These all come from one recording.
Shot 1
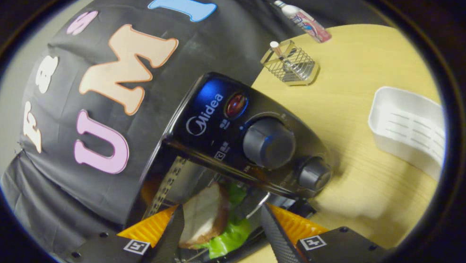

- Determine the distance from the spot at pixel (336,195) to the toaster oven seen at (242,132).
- They're about 0.168 metres apart.
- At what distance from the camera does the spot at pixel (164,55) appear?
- Somewhere near 0.531 metres.
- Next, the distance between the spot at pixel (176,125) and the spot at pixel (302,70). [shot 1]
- The distance is about 0.326 metres.
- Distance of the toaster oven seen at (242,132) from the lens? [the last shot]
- It's roughly 0.106 metres from the lens.
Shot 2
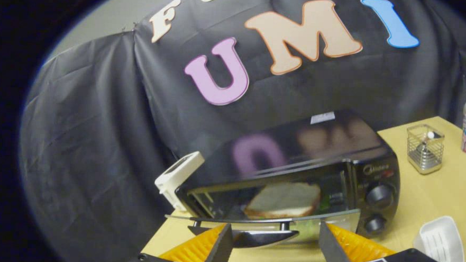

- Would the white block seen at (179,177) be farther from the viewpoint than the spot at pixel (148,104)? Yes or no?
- no
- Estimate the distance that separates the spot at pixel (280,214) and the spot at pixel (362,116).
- Somewhere around 0.617 metres.
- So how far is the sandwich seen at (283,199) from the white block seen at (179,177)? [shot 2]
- Around 0.449 metres.
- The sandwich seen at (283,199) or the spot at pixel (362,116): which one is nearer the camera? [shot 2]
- the sandwich seen at (283,199)
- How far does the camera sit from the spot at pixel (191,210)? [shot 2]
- Estimated at 0.307 metres.
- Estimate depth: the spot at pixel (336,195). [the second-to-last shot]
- The depth is 0.154 metres.
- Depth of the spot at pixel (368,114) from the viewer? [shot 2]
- Somewhere near 0.554 metres.
